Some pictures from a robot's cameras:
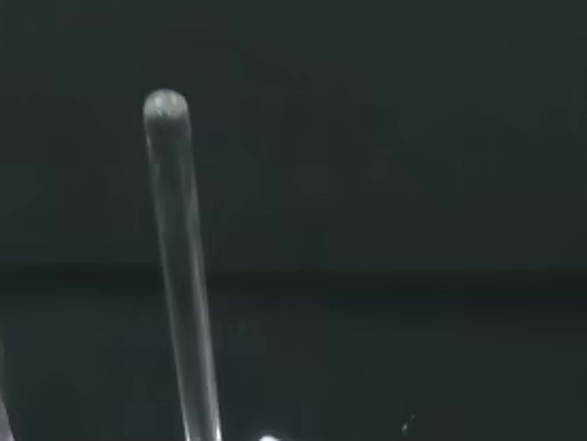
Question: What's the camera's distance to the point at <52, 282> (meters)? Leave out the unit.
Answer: 0.534

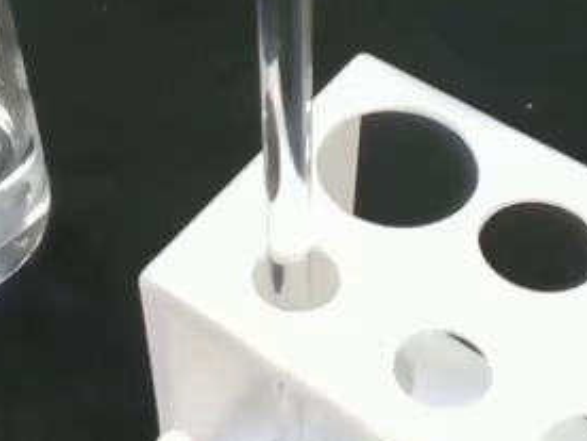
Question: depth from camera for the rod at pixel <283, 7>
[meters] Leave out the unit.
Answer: 0.189

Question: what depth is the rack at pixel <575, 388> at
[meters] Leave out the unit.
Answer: 0.220

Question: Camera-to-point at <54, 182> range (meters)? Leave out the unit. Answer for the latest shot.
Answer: 0.358

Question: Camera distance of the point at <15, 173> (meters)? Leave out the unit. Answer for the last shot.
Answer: 0.315

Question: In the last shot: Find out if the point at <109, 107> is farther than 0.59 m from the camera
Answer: no

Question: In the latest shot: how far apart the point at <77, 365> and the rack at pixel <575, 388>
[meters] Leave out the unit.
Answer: 0.143

